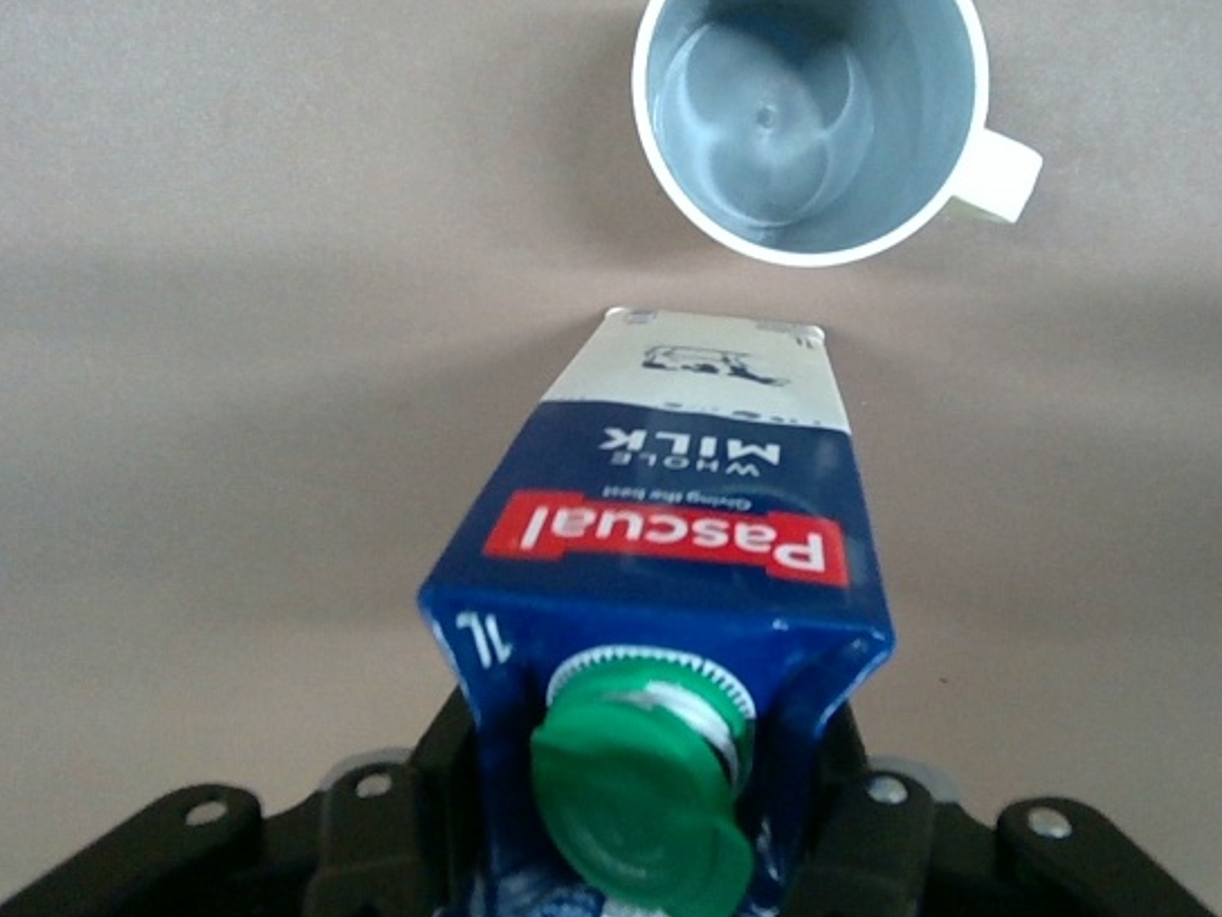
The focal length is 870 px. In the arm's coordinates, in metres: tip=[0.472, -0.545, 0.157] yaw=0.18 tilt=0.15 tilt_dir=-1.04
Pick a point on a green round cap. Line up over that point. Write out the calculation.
Green round cap: at (634, 778)
Going straight down, the gripper lands at: (653, 741)
Offset right in the image: about -0.001 m
Offset up in the image: about 0.027 m, after correcting for the viewing angle (in raw pixels, the point is below the landing spot)
Image right, in the arm's axes = (cos(yaw), sin(yaw)) = (cos(0.18), sin(0.18)) = (0.984, 0.179)
Image up, in the arm's axes = (-sin(yaw), cos(yaw)) = (-0.179, 0.984)
Move = offset right * image right + offset up * image up = -0.001 * (0.984, 0.179) + 0.027 * (-0.179, 0.984) = (-0.006, 0.026) m
Goal = tip + move = (0.472, -0.545) + (-0.006, 0.026) = (0.466, -0.519) m
Length of the move = sqrt((-0.006)^2 + 0.026^2) = 0.027 m
Already lined up (within 0.02 m)? 0.027 >= 0.02, so no
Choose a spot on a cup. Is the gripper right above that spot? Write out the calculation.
Cup: at (814, 70)
Going straight down, the gripper lands at: (653, 741)
Offset right in the image: about 0.056 m
Offset up in the image: about 0.142 m
Image right, in the arm's axes = (cos(yaw), sin(yaw)) = (cos(0.18), sin(0.18)) = (0.984, 0.179)
Image up, in the arm's axes = (-sin(yaw), cos(yaw)) = (-0.179, 0.984)
Move = offset right * image right + offset up * image up = 0.056 * (0.984, 0.179) + 0.142 * (-0.179, 0.984) = (0.030, 0.150) m
Goal = tip + move = (0.472, -0.545) + (0.030, 0.150) = (0.502, -0.395) m
Length of the move = sqrt(0.030^2 + 0.150^2) = 0.153 m
Lined up (within 0.02 m)? 0.153 >= 0.02, so no
